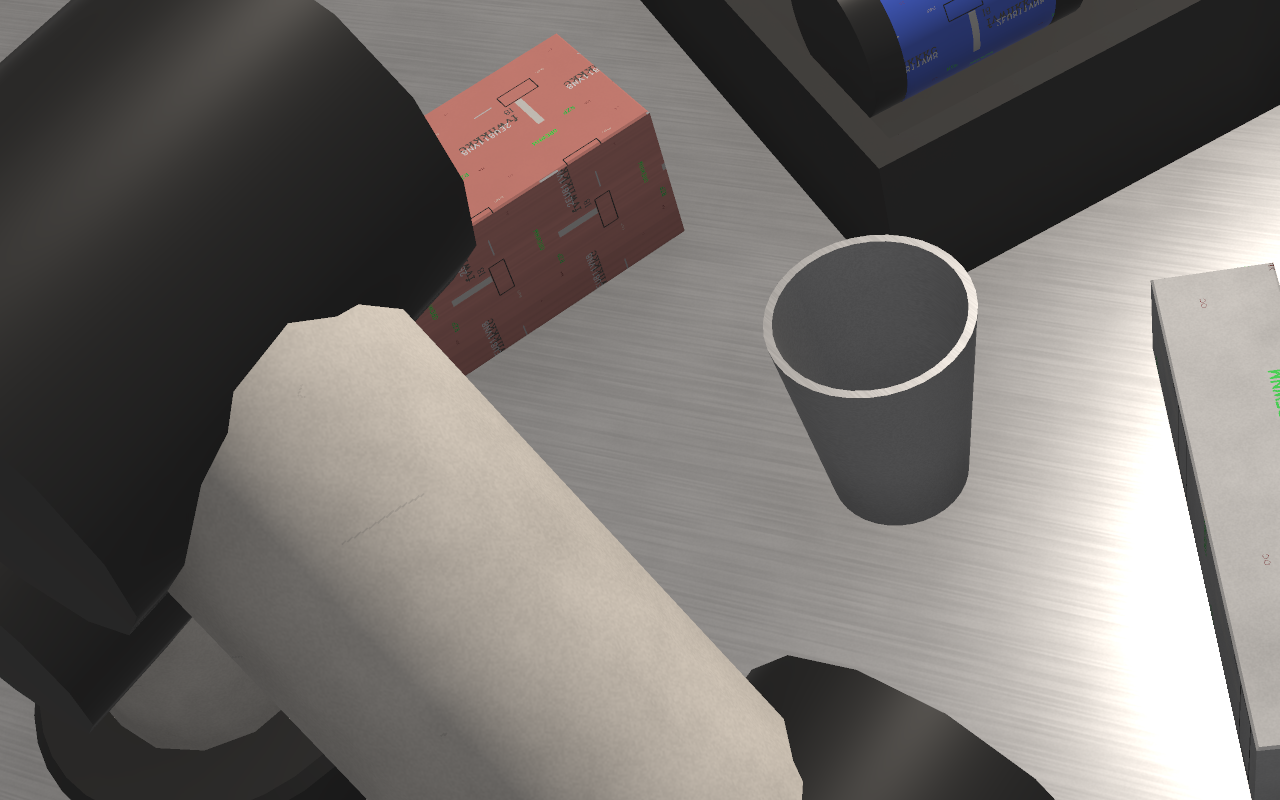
(1) Who's closer to the camera, pixel (828, 91) or pixel (714, 680)?
Solution: Pretty sure it's pixel (714, 680).
(2) Who's closer to the camera, pixel (49, 415) or pixel (983, 205)?
Solution: Pretty sure it's pixel (49, 415).
(3) Who's closer to the camera, pixel (756, 288) or pixel (302, 750)?
Solution: Pretty sure it's pixel (302, 750).
(4) In this picture, how far from the camera is the cup seen at (874, 342)? No need to be exact.
Solution: Somewhere near 680 millimetres.
(5) How far off is pixel (828, 91) from pixel (983, 205)? No need to be exact.
Solution: Roughly 73 millimetres.
